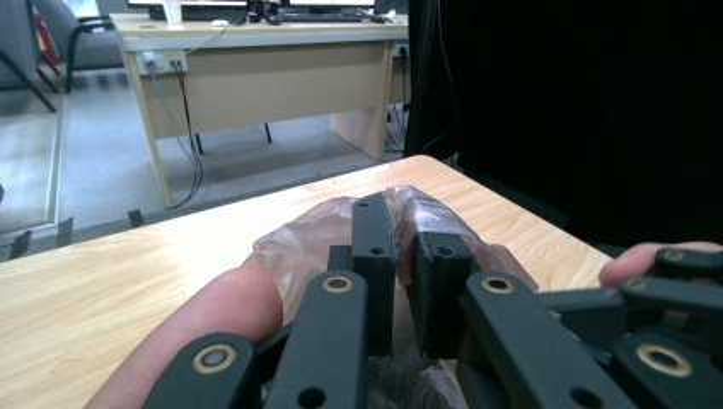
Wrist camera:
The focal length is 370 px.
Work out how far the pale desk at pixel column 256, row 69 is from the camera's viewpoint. 1.56 m
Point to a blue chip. I can't answer that: there isn't a blue chip in the photo.
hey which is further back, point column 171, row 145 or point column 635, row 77 point column 171, row 145
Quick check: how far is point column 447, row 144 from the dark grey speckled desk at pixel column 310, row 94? The camera can't see the dark grey speckled desk from here.
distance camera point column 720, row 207 0.83 m
